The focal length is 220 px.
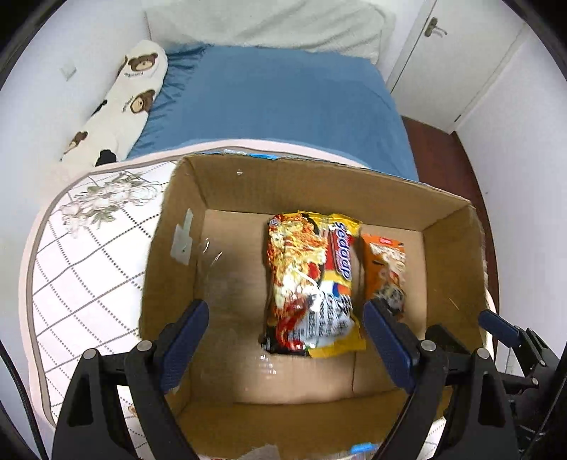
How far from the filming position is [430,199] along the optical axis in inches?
8.00

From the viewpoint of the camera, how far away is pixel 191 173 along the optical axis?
18.5 cm

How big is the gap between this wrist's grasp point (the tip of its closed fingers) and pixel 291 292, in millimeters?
92

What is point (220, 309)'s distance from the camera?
227 millimetres

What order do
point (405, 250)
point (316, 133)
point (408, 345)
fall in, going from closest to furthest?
point (408, 345) < point (405, 250) < point (316, 133)

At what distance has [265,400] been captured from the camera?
20.7 centimetres

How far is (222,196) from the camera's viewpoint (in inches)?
8.85

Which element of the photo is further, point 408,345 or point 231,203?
point 231,203

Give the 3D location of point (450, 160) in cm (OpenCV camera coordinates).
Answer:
(155.4, -74.0, 147.2)

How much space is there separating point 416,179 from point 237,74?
99.9 centimetres

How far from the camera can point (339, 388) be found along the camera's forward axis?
0.22 m

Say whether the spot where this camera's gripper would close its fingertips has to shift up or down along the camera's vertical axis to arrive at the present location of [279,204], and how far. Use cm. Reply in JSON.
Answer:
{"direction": "up", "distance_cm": 7.4}

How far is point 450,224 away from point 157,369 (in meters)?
0.33

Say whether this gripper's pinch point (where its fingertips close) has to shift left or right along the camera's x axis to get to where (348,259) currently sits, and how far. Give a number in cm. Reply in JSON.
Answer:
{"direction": "right", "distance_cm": 7.2}

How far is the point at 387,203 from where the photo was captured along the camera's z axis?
0.22m

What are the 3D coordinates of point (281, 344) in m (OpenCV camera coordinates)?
(-0.003, 0.110, 0.210)

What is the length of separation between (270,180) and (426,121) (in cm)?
225.5

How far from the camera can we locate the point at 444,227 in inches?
9.52

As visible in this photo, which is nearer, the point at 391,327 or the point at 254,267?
the point at 391,327

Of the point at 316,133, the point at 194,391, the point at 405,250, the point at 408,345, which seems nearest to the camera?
the point at 408,345

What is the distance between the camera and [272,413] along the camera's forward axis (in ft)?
0.61

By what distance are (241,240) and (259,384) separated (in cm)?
17.3

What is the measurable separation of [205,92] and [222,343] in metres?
1.06

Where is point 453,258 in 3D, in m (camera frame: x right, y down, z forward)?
(0.225, 0.025, 0.223)

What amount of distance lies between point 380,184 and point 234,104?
868 millimetres

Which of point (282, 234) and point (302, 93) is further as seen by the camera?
point (302, 93)

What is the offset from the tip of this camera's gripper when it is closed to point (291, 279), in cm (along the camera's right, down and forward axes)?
(0.7, 0.6, 9.3)
